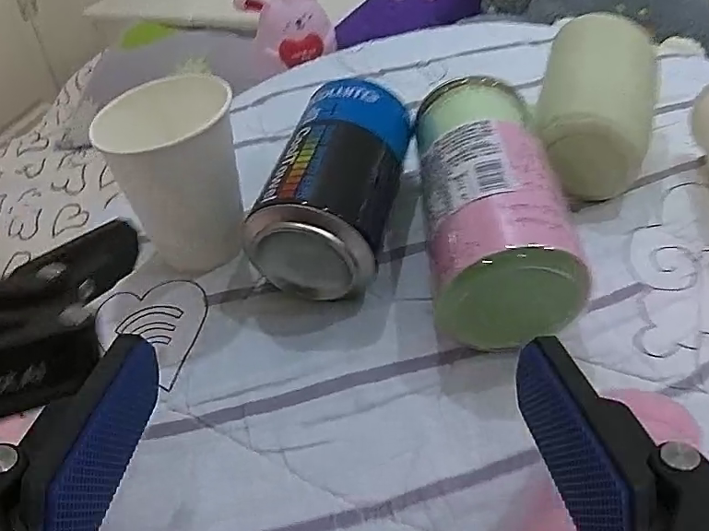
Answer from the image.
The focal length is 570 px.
Going to the green-pink can at (497, 210) after the white paper cup at (174, 177), would the gripper head left or right?
A. right B. left
A
Suppose the planner mirrors the frame horizontally. Which side, left or right, holds the green-pink can at (497, 210)?
A. left B. right
A
Which way would a fan aimed from the white paper cup at (174, 177) at the blue-black can at (332, 193) push the air, right or left as seen by the camera?
A. left B. right
B
If this photo were turned upside down, would the pale green cup at (599, 110) show up to the right or left of the blue-black can at (332, 193)?
A. right B. left
B
